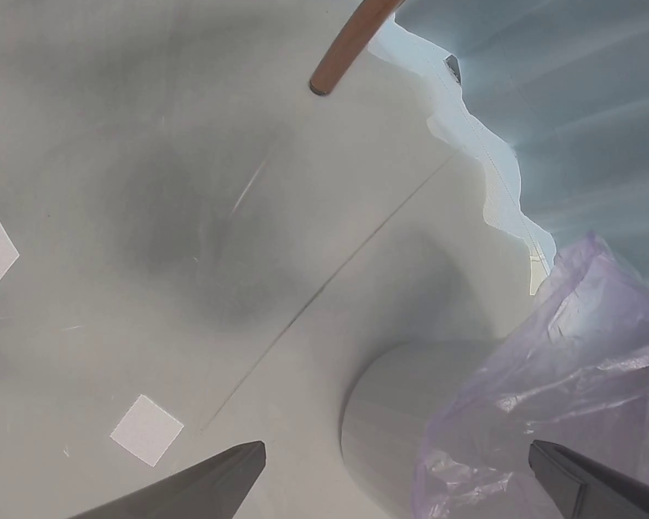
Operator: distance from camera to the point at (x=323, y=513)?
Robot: around 20.9 centimeters
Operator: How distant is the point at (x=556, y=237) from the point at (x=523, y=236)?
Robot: around 8.2 centimeters
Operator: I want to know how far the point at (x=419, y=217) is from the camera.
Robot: around 34.2 centimeters
